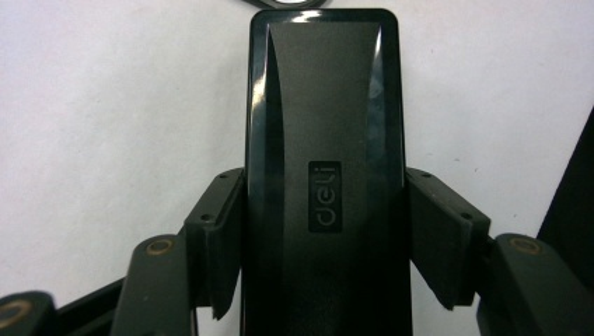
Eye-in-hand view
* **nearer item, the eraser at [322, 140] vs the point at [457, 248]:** The point at [457, 248]
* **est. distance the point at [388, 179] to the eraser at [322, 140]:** 21 mm
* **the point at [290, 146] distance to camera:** 86 mm
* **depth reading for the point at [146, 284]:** 50 mm
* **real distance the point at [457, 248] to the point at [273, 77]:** 65 mm
